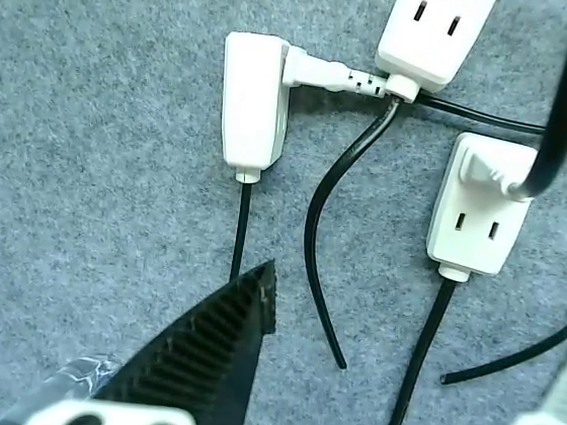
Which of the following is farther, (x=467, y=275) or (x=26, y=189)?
(x=26, y=189)

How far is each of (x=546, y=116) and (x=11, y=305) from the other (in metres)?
0.269

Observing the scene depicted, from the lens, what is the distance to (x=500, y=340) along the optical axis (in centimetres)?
18.8

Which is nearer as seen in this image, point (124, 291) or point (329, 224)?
point (329, 224)

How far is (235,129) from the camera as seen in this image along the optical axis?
16.6cm

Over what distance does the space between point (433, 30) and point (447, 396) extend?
5.95 inches

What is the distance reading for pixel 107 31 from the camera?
199 millimetres

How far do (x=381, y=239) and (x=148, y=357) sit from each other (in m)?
0.121

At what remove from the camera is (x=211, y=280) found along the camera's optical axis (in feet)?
0.710

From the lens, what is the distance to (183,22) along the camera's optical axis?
190 millimetres

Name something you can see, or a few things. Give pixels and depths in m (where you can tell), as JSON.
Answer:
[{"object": "seated plug", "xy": [486, 163], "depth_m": 0.139}, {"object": "black cable", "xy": [561, 92]}]

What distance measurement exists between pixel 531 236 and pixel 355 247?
68 mm

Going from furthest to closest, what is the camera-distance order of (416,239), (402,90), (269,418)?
(269,418), (416,239), (402,90)

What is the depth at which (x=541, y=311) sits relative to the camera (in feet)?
0.593

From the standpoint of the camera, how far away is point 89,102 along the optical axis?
0.209 metres

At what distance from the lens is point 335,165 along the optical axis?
161mm

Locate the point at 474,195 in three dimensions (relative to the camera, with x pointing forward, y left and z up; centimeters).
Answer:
(15.7, -6.6, 0.6)

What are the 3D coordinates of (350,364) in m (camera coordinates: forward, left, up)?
(0.209, -0.031, -0.070)
